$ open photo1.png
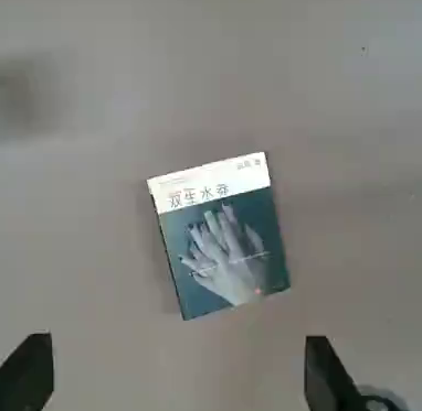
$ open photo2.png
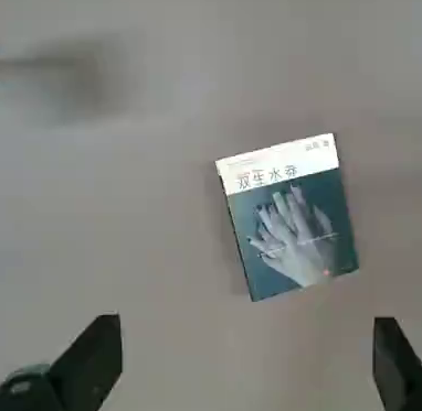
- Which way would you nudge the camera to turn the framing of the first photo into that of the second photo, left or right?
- left
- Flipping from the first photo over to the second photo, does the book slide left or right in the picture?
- right
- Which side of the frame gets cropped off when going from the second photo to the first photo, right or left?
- left
